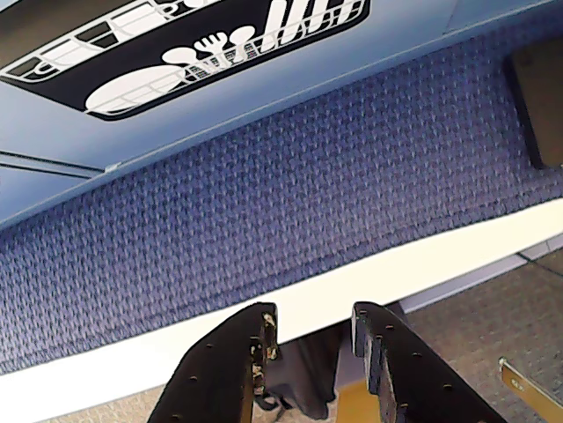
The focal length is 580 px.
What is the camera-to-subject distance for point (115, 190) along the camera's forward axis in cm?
34.3

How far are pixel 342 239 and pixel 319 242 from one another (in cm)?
1.4

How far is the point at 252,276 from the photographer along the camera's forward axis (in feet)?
1.13

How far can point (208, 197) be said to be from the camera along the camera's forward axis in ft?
1.12

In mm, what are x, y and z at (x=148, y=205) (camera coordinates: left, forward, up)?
(92, 343, 2)

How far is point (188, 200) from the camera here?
0.34 metres

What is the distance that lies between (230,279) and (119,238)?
0.07 m

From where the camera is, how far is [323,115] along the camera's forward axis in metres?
0.33

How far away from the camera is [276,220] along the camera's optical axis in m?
0.34

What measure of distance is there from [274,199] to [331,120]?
0.06 meters

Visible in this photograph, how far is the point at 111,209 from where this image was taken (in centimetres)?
34.4

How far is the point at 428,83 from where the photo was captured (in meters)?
0.33

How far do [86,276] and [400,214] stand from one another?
0.20 meters

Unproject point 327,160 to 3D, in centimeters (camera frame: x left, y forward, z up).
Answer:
(-1.5, 33.4, 2.7)

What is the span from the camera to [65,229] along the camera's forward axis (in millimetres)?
348

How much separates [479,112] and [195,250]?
18.5cm

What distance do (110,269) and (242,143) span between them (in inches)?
4.46

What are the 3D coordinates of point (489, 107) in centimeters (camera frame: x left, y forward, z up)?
(-10.8, 32.5, 5.7)
